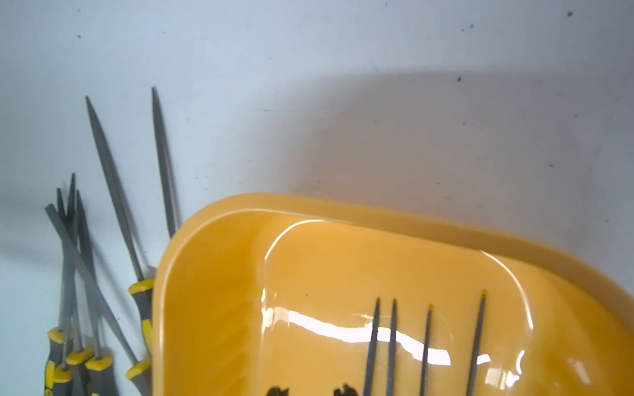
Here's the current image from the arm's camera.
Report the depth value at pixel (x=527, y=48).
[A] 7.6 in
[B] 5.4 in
B
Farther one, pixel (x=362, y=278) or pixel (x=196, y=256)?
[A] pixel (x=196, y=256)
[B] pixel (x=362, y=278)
B
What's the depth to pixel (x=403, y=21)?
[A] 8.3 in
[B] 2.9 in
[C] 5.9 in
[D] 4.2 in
C
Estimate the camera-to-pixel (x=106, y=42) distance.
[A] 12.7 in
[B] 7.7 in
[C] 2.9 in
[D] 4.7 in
B
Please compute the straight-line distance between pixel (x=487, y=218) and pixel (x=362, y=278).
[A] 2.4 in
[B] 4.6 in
A
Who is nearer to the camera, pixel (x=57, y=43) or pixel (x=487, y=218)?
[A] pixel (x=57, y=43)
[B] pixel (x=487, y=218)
B
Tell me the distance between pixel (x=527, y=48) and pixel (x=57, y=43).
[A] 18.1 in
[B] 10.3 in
B
